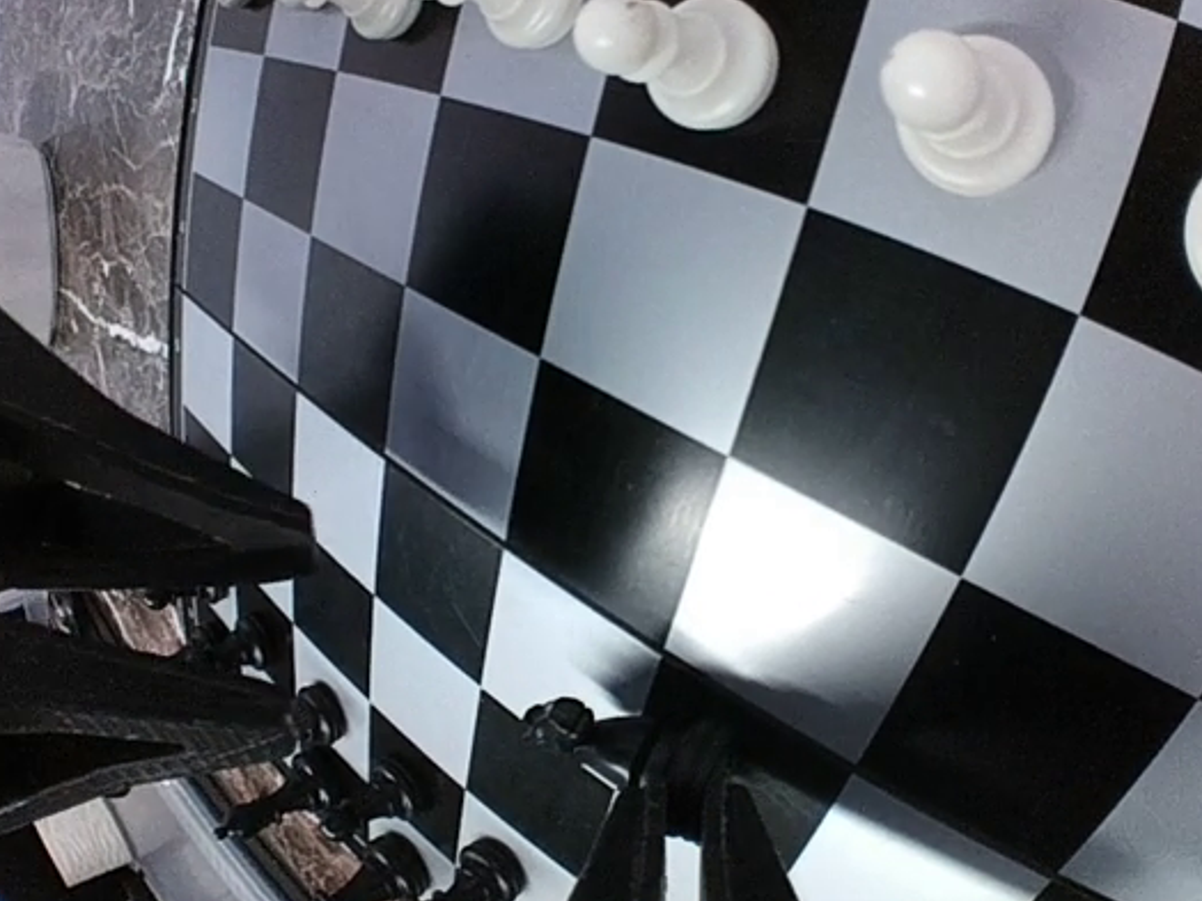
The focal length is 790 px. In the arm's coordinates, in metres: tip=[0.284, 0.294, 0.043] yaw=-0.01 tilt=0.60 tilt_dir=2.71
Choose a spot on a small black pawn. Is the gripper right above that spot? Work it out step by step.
Small black pawn: pixel (393, 874)
Going straight down, the gripper lands at: (683, 817)
Gap right in the picture ≈ -0.089 m
Gap up in the picture ≈ -0.072 m
Picture right, in the arm's axes = (cos(yaw), sin(yaw)) = (cos(-0.01), sin(-0.01)) = (1.000, -0.010)
Picture up, in the arm's axes = (-sin(yaw), cos(yaw)) = (0.010, 1.000)
Move = gap right × picture right + gap up × picture up = -0.089 × (1.000, -0.010) + (-0.072) × (0.010, 1.000) = (-0.090, -0.071) m
Goal = tip + move = (0.284, 0.294) + (-0.090, -0.071) = (0.194, 0.223) m
Distance to move = √((-0.090)² + (-0.071)²) = 0.115 m
Lined up (within 0.02 m)? 0.115 ≥ 0.02, so no
